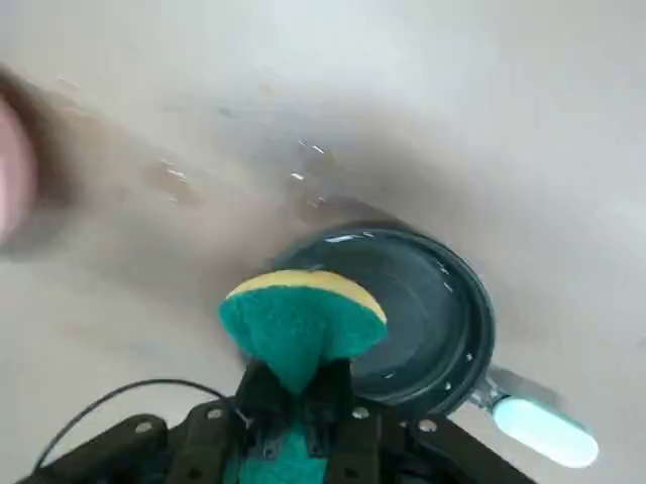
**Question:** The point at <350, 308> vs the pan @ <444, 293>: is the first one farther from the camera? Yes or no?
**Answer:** no

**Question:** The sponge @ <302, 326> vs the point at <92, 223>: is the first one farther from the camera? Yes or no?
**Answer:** no

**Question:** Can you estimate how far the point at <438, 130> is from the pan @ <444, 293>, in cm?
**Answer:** 11

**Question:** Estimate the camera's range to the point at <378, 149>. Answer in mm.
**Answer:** 235

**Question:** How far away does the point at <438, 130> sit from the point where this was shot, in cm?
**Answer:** 23

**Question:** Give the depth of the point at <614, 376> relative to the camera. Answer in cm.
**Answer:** 28

